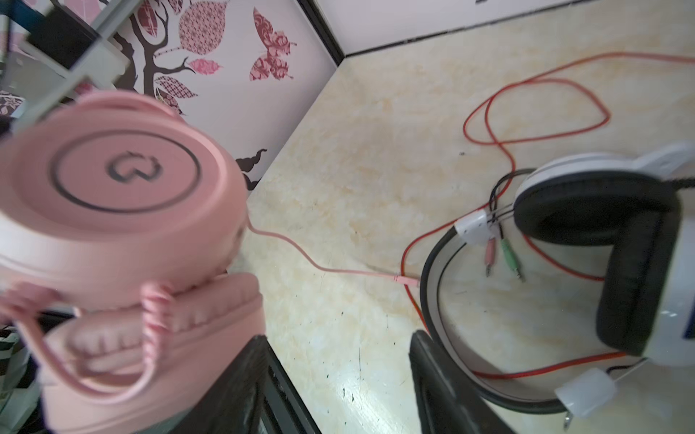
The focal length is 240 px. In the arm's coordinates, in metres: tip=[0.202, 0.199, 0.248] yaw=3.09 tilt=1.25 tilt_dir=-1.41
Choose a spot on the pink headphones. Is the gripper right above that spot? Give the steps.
Pink headphones: pixel (124, 190)
Spot straight below the gripper: (463, 396)
Error right in the image: about -0.058 m
Error up in the image: about 0.049 m
Image right, in the arm's axes = (cos(yaw), sin(yaw)) = (cos(3.09), sin(3.09)) = (-0.999, 0.052)
Image up, in the arm's axes = (-sin(yaw), cos(yaw)) = (-0.052, -0.999)
Move = error right * image right + error up * image up = -0.058 * (-0.999, 0.052) + 0.049 * (-0.052, -0.999) = (0.055, -0.052) m
Target = tip + move = (0.202, 0.199) + (0.055, -0.052) = (0.257, 0.147) m
Distance to move = sqrt(0.055^2 + (-0.052)^2) = 0.076 m
Lined up (within 0.02 m)? 0.076 >= 0.02, so no
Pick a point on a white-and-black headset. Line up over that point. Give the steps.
White-and-black headset: pixel (592, 199)
Spot straight below the gripper: (463, 396)
Error right in the image: about 0.148 m
Error up in the image: about 0.100 m
Image right, in the arm's axes = (cos(yaw), sin(yaw)) = (cos(3.09), sin(3.09)) = (-0.999, 0.052)
Image up, in the arm's axes = (-sin(yaw), cos(yaw)) = (-0.052, -0.999)
Move = error right * image right + error up * image up = 0.148 * (-0.999, 0.052) + 0.100 * (-0.052, -0.999) = (-0.153, -0.092) m
Target = tip + move = (0.202, 0.199) + (-0.153, -0.092) = (0.049, 0.107) m
Distance to move = sqrt((-0.153)^2 + (-0.092)^2) = 0.179 m
Lined up before the move (within 0.02 m)? 0.179 >= 0.02, so no
